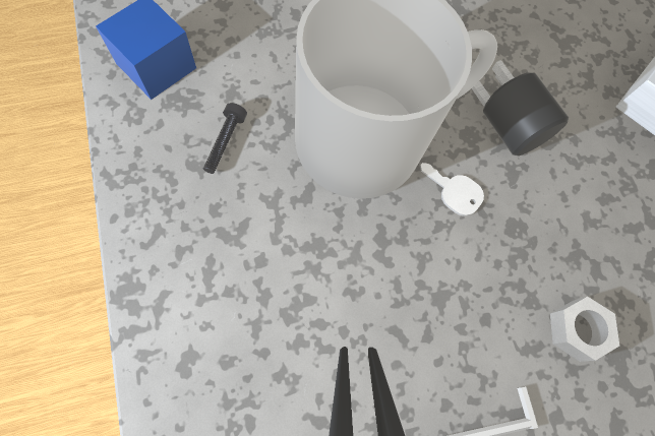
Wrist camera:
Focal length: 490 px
### If the end effector should aim straight at the hex key located at column 497, row 428, what in-plane move is needed?
[A] left by 85 millimeters, down by 106 millimeters [B] right by 85 millimeters, up by 106 millimeters [C] left by 85 millimeters, up by 106 millimeters [D] right by 85 millimeters, down by 106 millimeters
D

### Along the approach vector, what's the offset from the TCP to the mug?
[A] 197 millimeters [B] 121 millimeters
A

### How close are the fingertips to the bolt located at column 225, row 134, distance-wise?
[A] 297 millimeters [B] 198 millimeters
B

### Compute the distance along the gripper's forward axis from the finger tips to the cube located at column 147, row 46.
[A] 97 millimeters [B] 176 millimeters
B

### Project the fingertip-to-nut vector onto the approach axis: how long is it?
[A] 211 millimeters [B] 119 millimeters
B

### closer to the fingers: the spot at column 592, row 71 or the plug
[A] the spot at column 592, row 71 [B] the plug
B

